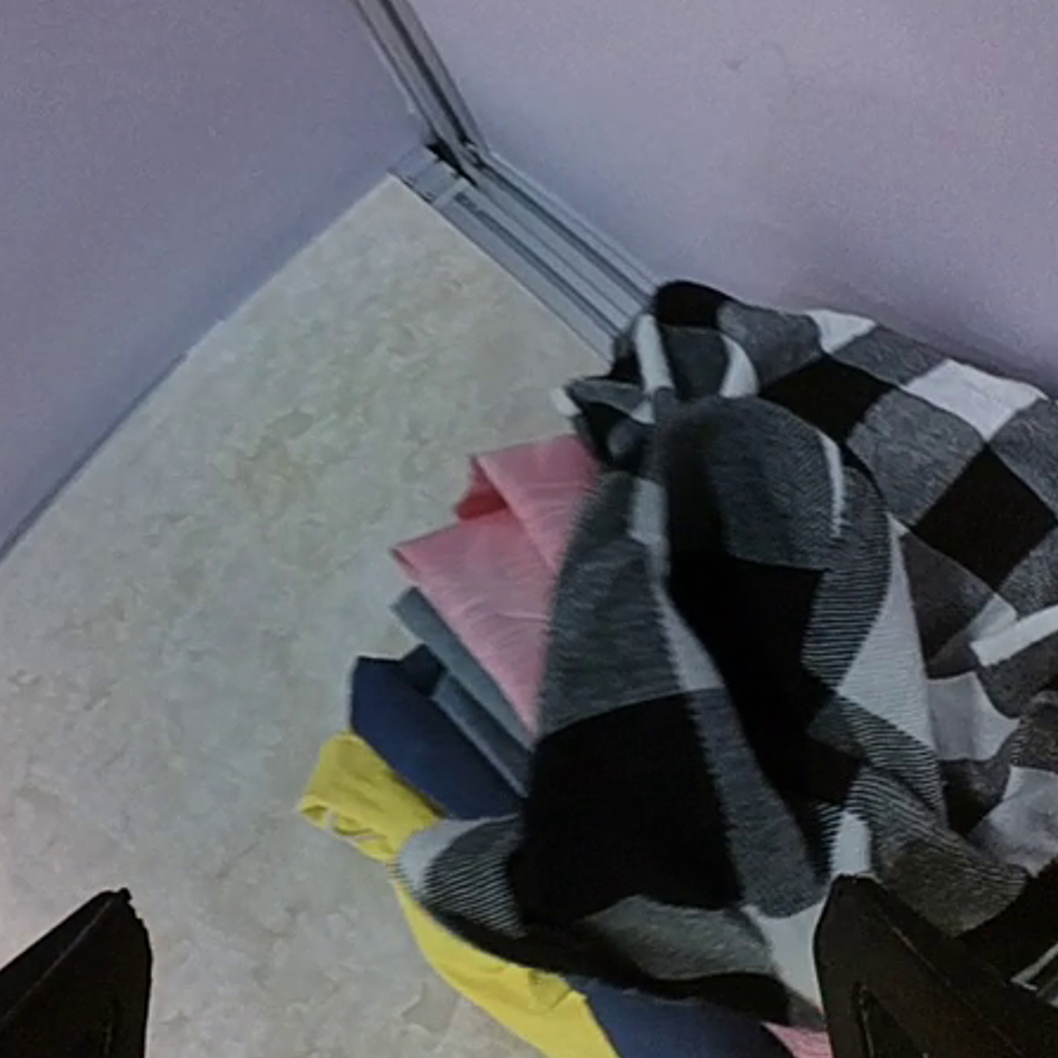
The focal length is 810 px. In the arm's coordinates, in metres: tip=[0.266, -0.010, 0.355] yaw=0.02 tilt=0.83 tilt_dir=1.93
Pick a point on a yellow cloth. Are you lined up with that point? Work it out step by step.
Yellow cloth: pixel (358, 798)
Going straight down, the gripper lands at: (538, 917)
Error right in the image: about -0.123 m
Error up in the image: about 0.020 m
Image right, in the arm's axes = (cos(yaw), sin(yaw)) = (cos(0.02), sin(0.02)) = (1.000, 0.020)
Image up, in the arm's axes = (-sin(yaw), cos(yaw)) = (-0.020, 1.000)
Move = error right * image right + error up * image up = -0.123 * (1.000, 0.020) + 0.020 * (-0.020, 1.000) = (-0.123, 0.018) m
New position = tip + move = (0.266, -0.010) + (-0.123, 0.018) = (0.143, 0.008) m
Distance to move = sqrt((-0.123)^2 + 0.018^2) = 0.124 m
Lined up (within 0.02 m)? 0.124 >= 0.02, so no
